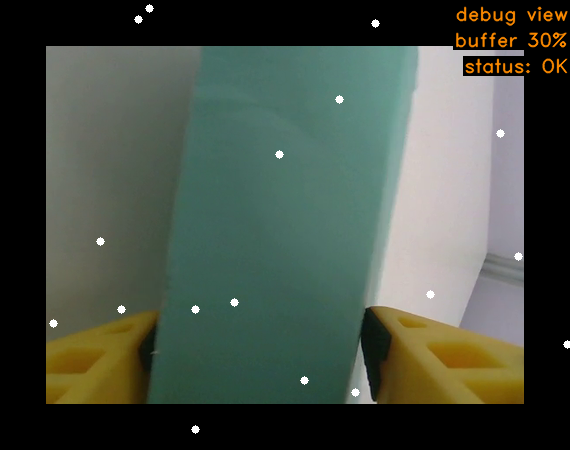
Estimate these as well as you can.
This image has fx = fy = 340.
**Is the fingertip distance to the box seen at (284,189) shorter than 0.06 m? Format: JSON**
{"result": true}

